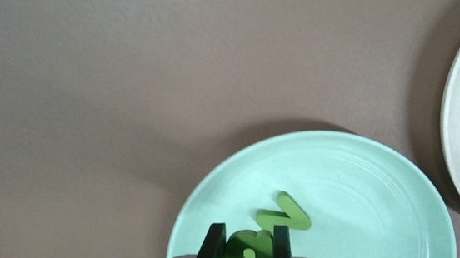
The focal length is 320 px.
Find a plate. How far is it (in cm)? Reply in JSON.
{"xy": [378, 215], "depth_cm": 23.7}
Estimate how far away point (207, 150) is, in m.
0.228
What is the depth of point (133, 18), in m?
0.210
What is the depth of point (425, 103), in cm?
23.0
